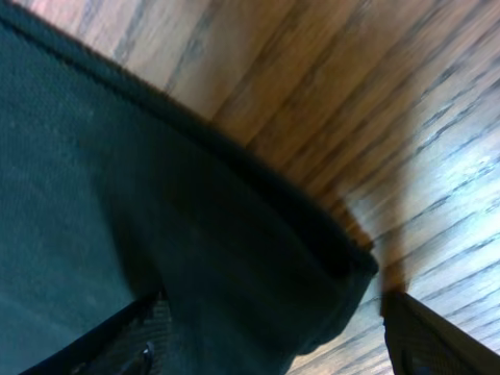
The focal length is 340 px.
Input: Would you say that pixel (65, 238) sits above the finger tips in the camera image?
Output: yes
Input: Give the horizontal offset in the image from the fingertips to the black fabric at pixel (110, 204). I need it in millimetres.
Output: left 41
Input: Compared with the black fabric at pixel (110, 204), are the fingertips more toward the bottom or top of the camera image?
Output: bottom
